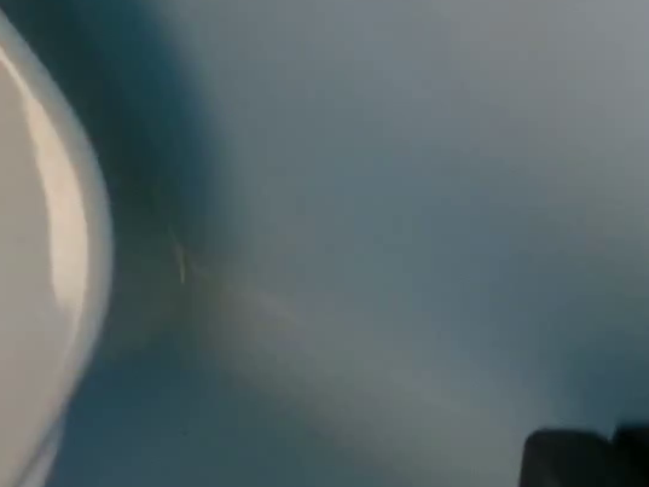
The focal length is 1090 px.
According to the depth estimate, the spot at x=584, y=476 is 107mm from the camera.
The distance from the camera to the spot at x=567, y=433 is 116mm.
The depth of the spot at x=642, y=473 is 109mm.
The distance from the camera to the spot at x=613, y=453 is 112mm.
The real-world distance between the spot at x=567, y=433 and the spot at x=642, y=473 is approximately 9mm.
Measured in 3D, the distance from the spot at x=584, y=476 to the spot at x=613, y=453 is 6mm.
